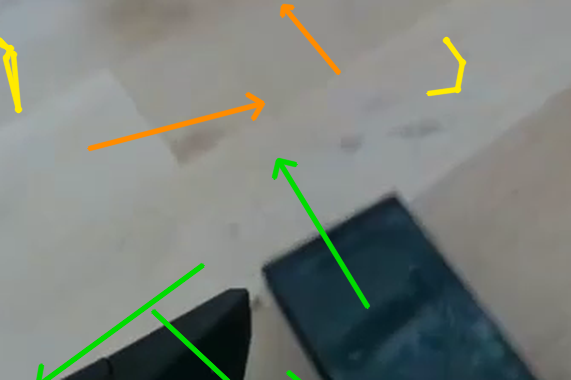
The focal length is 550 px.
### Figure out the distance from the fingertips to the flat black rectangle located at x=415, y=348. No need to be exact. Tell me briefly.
Close to 9 mm.

